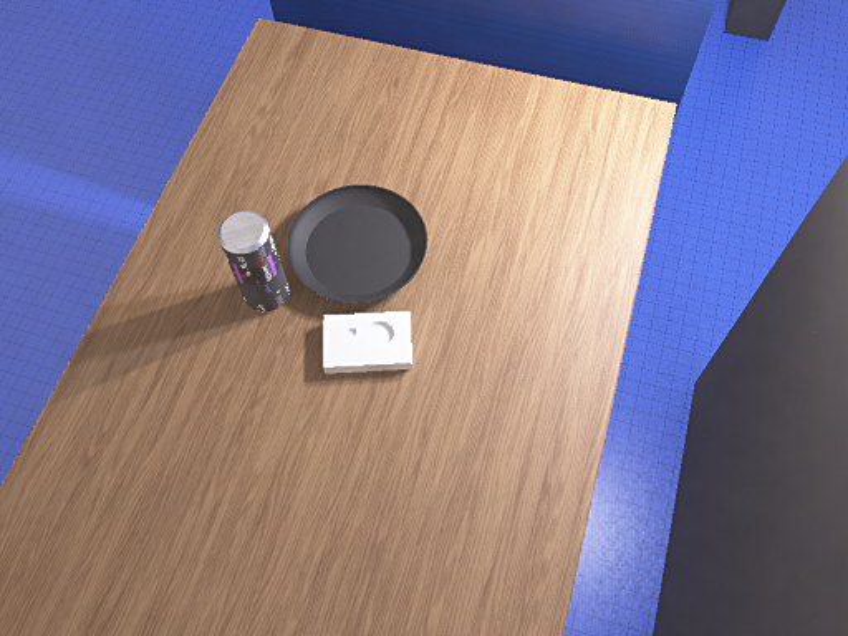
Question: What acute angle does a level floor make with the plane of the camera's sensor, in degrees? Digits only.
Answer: 28

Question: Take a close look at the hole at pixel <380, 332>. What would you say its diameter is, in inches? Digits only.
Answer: 1.3

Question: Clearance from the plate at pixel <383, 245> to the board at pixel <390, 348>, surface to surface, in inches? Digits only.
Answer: 0.5

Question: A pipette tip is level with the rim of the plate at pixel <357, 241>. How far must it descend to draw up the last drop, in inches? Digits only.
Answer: 0.7

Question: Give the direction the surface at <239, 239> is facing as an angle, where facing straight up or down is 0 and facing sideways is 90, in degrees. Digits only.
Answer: 1

